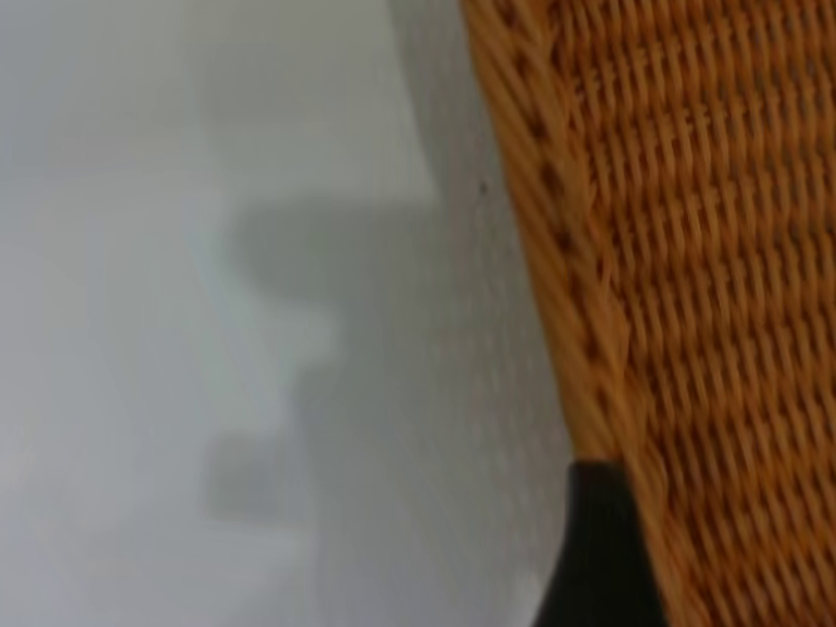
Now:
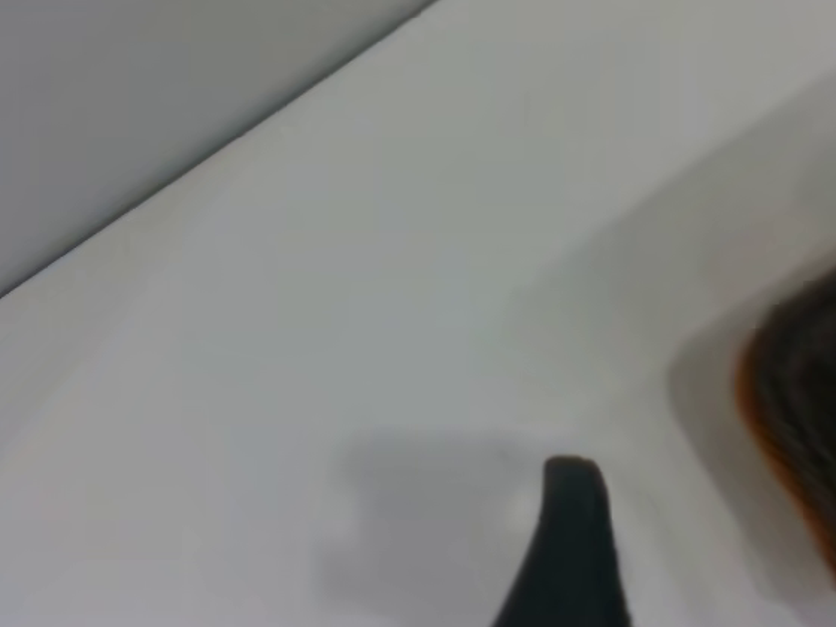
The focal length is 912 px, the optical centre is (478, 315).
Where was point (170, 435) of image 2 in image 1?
out of view
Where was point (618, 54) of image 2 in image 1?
out of view
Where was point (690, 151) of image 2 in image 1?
out of view
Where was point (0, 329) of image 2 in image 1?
out of view
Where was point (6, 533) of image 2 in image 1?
out of view
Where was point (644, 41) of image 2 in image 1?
out of view
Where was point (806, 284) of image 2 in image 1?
out of view
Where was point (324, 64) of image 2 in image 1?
out of view
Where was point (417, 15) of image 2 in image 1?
out of view
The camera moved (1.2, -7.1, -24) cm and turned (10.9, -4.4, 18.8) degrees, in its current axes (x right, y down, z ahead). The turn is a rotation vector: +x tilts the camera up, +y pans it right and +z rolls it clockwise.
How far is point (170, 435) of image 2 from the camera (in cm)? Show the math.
In image 1: out of view, so can't triangulate
Estimated depth ≈ 55.2 cm
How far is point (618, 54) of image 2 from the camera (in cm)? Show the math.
In image 1: out of view, so can't triangulate
Estimated depth ≈ 59.1 cm
